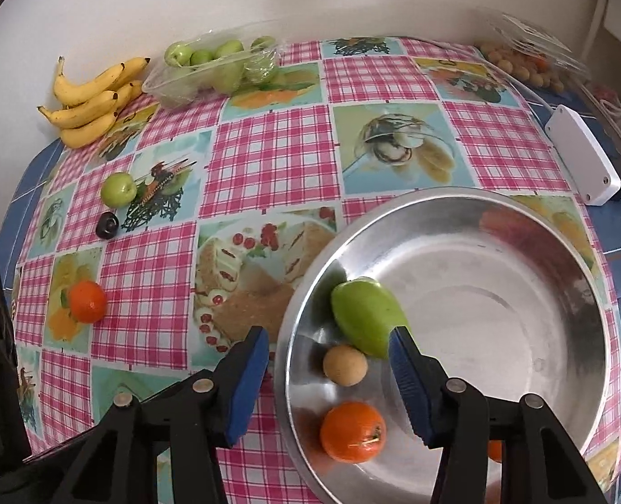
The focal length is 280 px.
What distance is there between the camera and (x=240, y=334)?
185mm

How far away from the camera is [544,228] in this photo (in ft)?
0.484

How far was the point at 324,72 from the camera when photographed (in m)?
0.303

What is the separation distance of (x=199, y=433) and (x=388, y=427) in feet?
0.442

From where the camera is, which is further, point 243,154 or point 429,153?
point 243,154

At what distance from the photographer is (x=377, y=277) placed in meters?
0.182

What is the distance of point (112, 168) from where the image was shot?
0.965ft

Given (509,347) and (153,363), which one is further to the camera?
(153,363)

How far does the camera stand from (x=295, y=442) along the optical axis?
12.3 cm

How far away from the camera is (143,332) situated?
0.643 feet

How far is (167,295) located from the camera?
0.678 ft

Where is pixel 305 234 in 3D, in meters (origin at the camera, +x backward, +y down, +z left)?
(-0.208, -0.013, 0.003)

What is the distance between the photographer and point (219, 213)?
229mm

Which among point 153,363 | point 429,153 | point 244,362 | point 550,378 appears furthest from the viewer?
point 429,153

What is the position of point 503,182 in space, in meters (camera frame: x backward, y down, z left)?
(-0.202, -0.065, -0.174)

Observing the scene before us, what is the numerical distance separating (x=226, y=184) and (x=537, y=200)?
291 millimetres

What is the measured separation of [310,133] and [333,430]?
0.246 metres

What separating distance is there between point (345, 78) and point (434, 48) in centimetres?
17.8

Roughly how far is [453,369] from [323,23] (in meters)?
0.472

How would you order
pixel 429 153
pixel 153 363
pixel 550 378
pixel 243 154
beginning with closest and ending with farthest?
1. pixel 550 378
2. pixel 153 363
3. pixel 429 153
4. pixel 243 154

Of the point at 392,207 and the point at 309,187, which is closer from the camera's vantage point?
the point at 392,207

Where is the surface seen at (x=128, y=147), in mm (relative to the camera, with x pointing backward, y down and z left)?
(-303, -145, 252)

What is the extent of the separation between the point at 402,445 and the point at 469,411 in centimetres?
11.3
